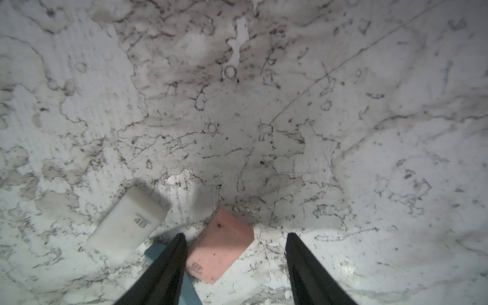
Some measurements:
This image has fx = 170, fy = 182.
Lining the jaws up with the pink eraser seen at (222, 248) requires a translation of 1.0 cm to the left and 0.8 cm down.
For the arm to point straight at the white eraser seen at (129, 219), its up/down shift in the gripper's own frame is 1.2 cm up.
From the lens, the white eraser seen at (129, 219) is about 9.6 cm away.
